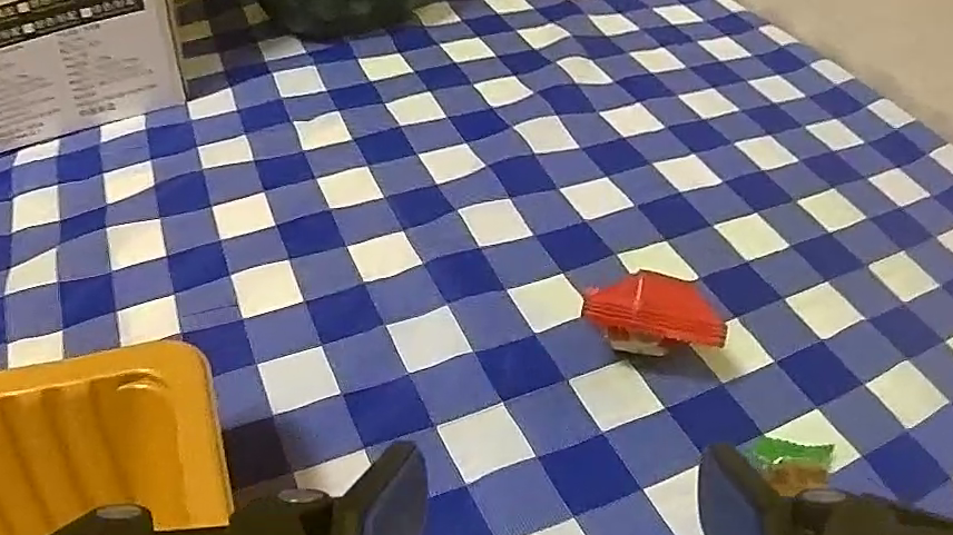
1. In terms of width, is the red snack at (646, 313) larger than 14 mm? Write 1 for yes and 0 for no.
1
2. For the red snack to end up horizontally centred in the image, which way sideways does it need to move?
left
